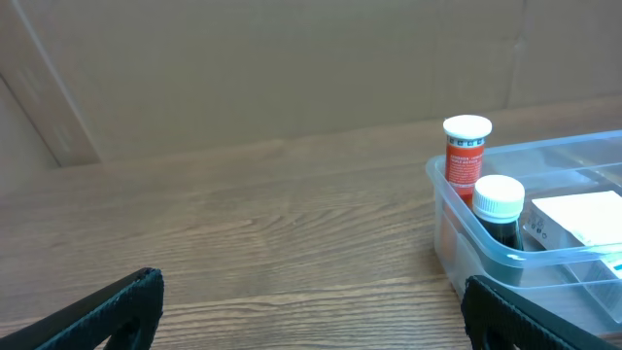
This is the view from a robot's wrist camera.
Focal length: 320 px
Counting only the direction the gripper points, the container at [569, 165] is ahead of the jaw tips by 20cm.
To line up with the container at [569, 165], the gripper must shift right.
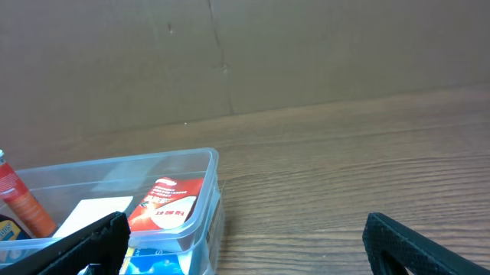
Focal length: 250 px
Counting only the direction the gripper points, the red packet is ahead of the jaw tips by 14cm.
To line up with the container at [118, 176], the gripper must shift left.
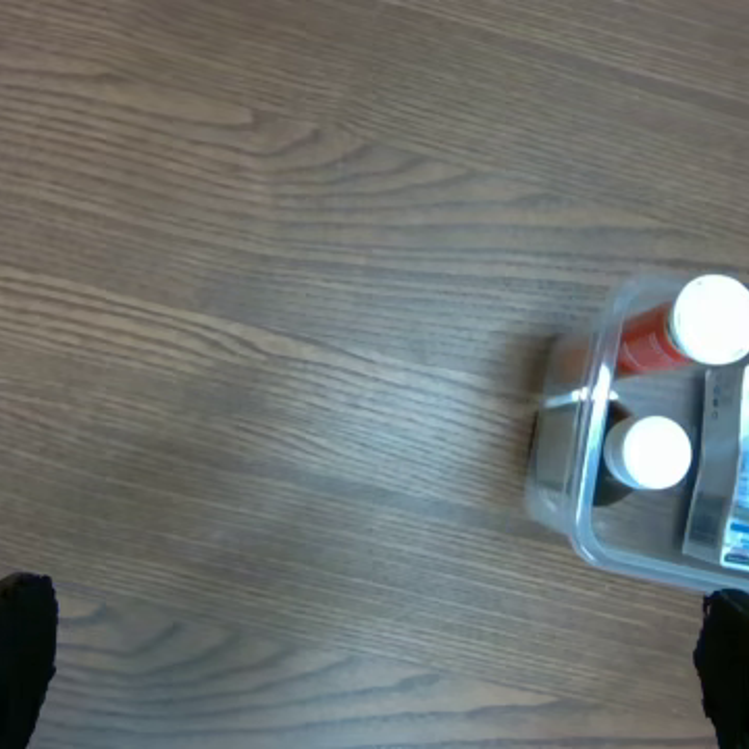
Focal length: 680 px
Counting only the direction the gripper points, the white cap at [648, 444] is ahead of the jaw tips by 16cm.
To line up with the white cap at [648, 444], the gripper must shift right.
